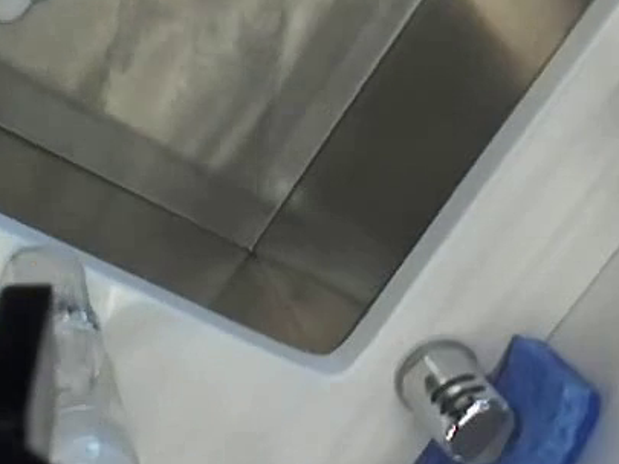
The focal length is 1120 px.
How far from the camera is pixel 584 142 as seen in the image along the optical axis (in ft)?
1.90

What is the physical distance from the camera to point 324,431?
23.85 inches

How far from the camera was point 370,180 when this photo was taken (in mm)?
744

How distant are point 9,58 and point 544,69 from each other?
293 millimetres

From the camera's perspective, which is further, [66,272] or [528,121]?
[528,121]

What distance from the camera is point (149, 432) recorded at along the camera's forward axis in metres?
0.57

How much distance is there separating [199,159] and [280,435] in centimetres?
19.1

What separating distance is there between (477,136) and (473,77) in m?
0.04

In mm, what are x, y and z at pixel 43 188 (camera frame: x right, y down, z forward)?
(-162, -26, 668)

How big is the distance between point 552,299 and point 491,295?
0.04m

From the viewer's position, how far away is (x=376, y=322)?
592mm

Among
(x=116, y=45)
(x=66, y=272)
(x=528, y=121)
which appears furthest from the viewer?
(x=116, y=45)

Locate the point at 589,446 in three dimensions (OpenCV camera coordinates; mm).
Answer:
(133, 104, 574)

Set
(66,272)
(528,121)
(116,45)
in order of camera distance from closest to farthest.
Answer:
(66,272) → (528,121) → (116,45)

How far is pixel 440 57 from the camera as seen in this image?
0.72 meters

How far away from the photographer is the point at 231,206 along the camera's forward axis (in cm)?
71.9

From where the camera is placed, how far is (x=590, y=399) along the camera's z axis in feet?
1.85

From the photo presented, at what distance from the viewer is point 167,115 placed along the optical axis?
679 millimetres

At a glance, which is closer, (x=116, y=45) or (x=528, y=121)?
(x=528, y=121)

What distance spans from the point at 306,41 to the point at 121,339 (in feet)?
0.79

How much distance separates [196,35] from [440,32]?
15.6 centimetres

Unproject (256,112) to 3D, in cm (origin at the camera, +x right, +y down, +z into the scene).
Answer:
(-3.4, -7.5, 69.7)
